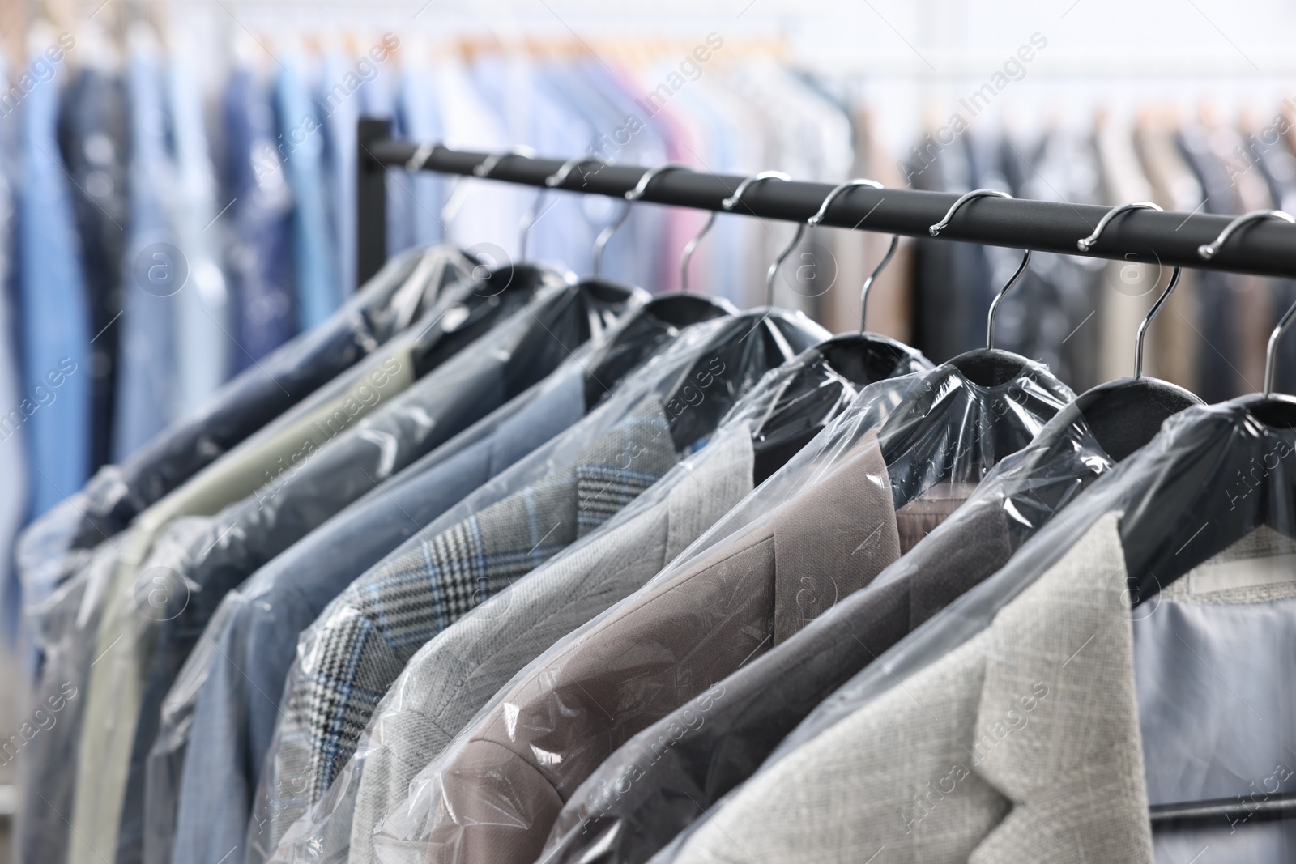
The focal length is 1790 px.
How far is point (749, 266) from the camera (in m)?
2.58
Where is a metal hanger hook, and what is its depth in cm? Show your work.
Position in the image: (1164, 294)
Opposite edges: (1119, 206), (1142, 376)
Size in the image = √((1142 − 1119)² + (376 − 206)²) = 172 px
Actual size ≈ 8.0 cm
Depth = focal length × actual size ÷ size in the image = 1790 × 8.0 ÷ 172 = 83.3 cm
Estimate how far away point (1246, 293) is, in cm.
255.4
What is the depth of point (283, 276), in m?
2.34
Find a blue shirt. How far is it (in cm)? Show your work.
Position in the image: (51, 308)
Opposite edges: (43, 56), (55, 503)
Size in the image = √((55 − 43)² + (503 − 56)²) = 447 px
Actual size ≈ 56.2 cm
Depth = focal length × actual size ÷ size in the image = 1790 × 56.2 ÷ 447 = 225.1 cm
